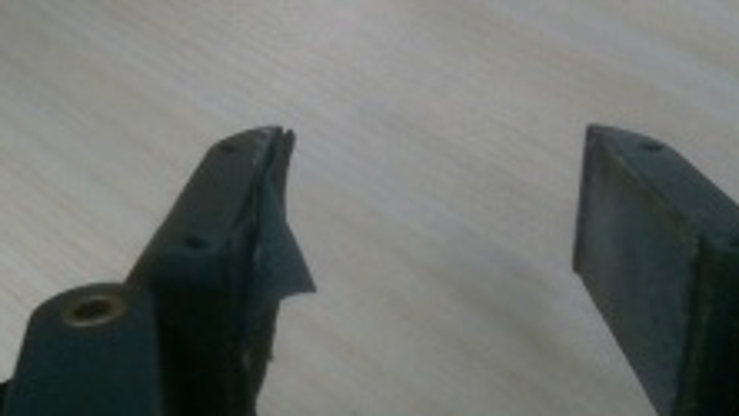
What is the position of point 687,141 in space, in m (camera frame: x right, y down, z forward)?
(0.065, -0.014, 0.147)

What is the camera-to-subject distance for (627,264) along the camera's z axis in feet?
0.288

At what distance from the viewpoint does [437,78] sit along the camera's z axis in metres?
0.158

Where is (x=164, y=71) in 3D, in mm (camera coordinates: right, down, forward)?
(-48, -32, 168)

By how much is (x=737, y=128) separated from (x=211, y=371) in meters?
0.121

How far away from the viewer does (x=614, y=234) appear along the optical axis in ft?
0.298

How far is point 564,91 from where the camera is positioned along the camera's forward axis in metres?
0.153

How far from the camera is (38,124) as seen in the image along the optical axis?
0.169 m

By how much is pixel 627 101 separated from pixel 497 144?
0.029 m

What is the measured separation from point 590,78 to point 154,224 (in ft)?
0.327

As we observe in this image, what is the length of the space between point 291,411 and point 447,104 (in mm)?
71

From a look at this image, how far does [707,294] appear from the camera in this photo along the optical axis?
0.234 ft

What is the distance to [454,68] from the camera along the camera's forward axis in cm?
15.8

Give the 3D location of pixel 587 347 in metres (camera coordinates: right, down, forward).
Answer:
(0.042, 0.026, 0.142)

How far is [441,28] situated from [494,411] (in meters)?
0.081

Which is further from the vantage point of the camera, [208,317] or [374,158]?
[374,158]

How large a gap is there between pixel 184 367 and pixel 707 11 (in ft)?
0.440

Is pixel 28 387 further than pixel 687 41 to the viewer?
No

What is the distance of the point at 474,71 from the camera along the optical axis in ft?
0.515

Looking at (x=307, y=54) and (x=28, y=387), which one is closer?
(x=28, y=387)

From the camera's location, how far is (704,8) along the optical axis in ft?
0.501
